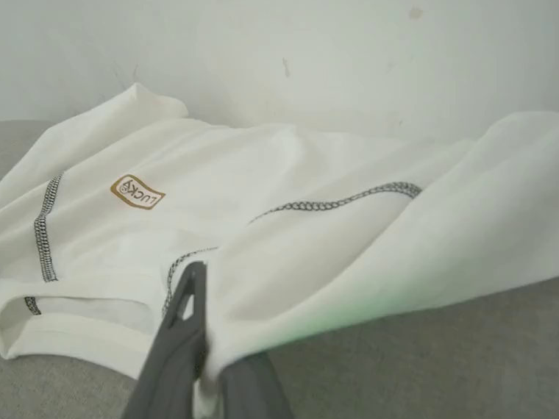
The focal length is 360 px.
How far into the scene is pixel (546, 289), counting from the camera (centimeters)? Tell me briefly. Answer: The depth is 19.8 cm.
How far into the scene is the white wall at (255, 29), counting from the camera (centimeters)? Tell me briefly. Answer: The depth is 39.6 cm.
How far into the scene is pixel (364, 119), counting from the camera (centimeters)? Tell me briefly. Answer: The depth is 43.6 cm.
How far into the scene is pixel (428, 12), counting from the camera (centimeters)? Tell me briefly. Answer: The depth is 34.4 cm.
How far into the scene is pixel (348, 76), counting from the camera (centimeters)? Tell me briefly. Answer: The depth is 40.6 cm.
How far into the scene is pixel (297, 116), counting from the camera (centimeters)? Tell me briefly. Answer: The depth is 46.1 cm.
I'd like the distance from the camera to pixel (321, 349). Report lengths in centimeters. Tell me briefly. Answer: About 18.0 cm.
